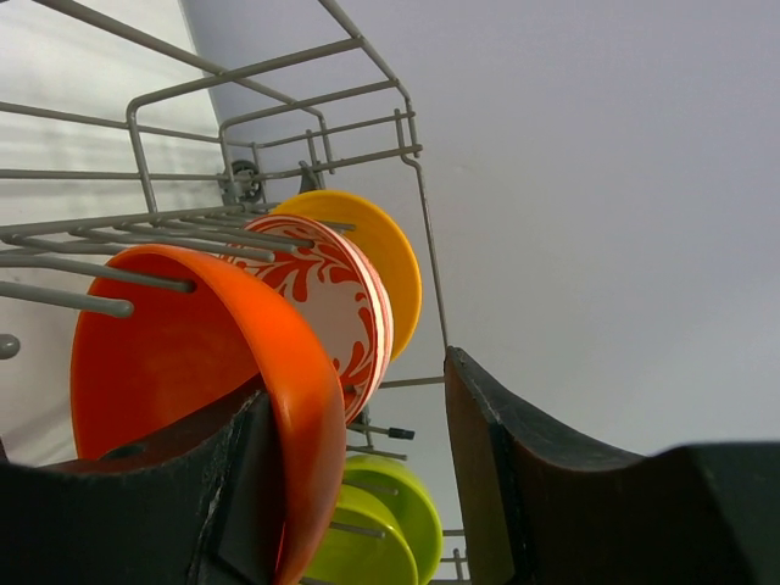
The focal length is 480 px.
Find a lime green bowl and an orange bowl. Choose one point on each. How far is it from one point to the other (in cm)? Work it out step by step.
Lime green bowl: at (412, 508), depth ≈ 33.3 cm
Orange bowl: at (148, 368), depth ≈ 17.9 cm
Offset across the image ≈ 16.0 cm
Depth offset = 33.3 - 17.9 = 15.4 cm
Straight-line distance = √(offset across the image² + depth offset²) = √(16.0² + 15.4²) = 22.2 cm
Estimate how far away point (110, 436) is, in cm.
17.2
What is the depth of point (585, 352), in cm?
47.2
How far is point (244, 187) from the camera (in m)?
0.363
